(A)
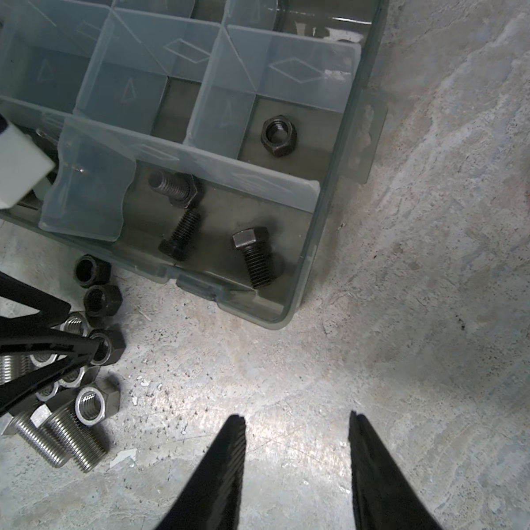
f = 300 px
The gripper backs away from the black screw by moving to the right.
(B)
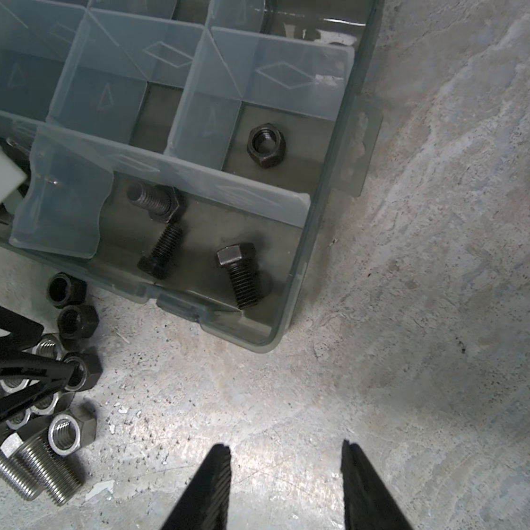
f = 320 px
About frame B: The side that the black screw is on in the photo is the left.
